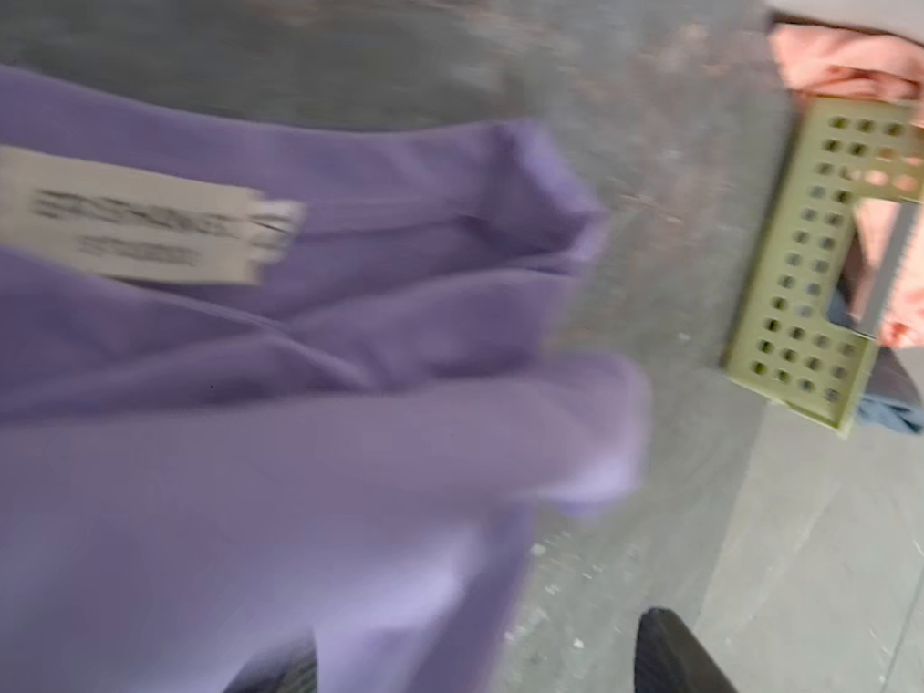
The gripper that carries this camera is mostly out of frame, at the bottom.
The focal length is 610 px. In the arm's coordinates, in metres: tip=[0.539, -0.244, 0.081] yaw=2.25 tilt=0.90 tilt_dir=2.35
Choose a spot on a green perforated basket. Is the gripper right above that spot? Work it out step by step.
Green perforated basket: at (810, 261)
Going straight down, the gripper lands at: (236, 486)
Gap right in the image ~ 0.378 m
Gap up in the image ~ -0.043 m (measured parallel to the ground, though from here the point appears above the landing spot)
Image right, in the arm's axes = (cos(yaw), sin(yaw)) = (cos(2.25), sin(2.25)) = (-0.628, 0.778)
Image up, in the arm's axes = (-sin(yaw), cos(yaw)) = (-0.778, -0.628)
Move = gap right * image right + gap up * image up = 0.378 * (-0.628, 0.778) + (-0.043) * (-0.778, -0.628) = (-0.204, 0.321) m
New position = tip + move = (0.539, -0.244) + (-0.204, 0.321) = (0.335, 0.077) m
Length of the move = sqrt((-0.204)**2 + 0.321**2) = 0.380 m
Lined up (within 0.02 m)? 0.380 >= 0.02, so no
